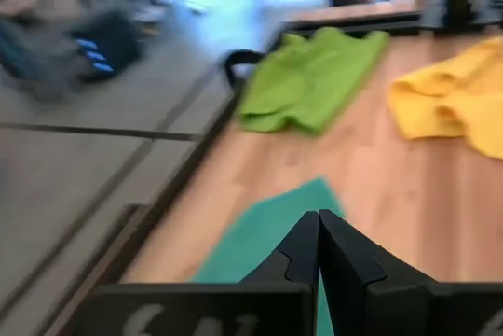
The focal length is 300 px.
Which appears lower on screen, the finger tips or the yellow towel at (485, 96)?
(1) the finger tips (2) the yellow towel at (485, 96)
1
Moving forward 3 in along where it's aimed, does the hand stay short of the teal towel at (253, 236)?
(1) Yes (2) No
1
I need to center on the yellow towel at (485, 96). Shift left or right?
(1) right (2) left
1
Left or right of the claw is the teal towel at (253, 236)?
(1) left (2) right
1
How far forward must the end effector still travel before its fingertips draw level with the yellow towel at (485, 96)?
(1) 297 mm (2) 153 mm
1
